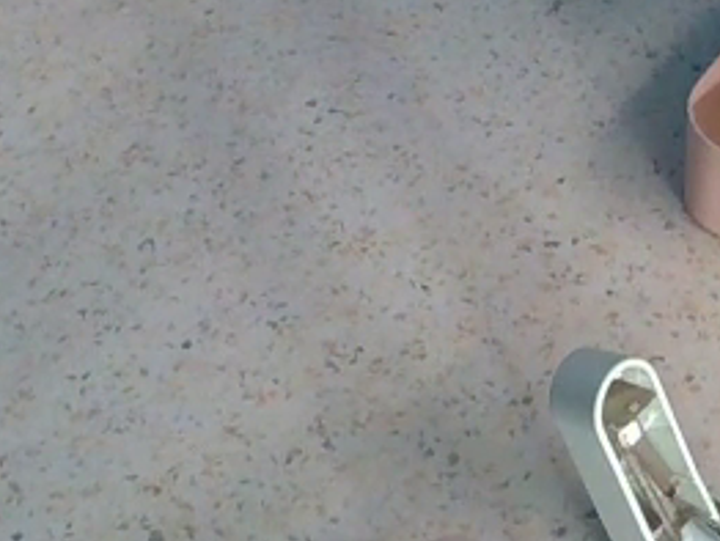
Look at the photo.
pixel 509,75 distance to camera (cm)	39.9
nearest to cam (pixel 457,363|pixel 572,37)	pixel 457,363
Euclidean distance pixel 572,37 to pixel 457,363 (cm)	15.4
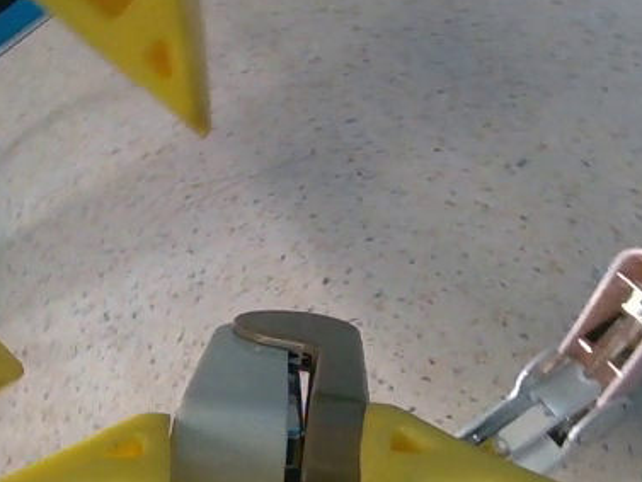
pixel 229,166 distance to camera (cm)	37.7
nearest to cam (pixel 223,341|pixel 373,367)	pixel 223,341
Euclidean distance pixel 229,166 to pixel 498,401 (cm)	19.4
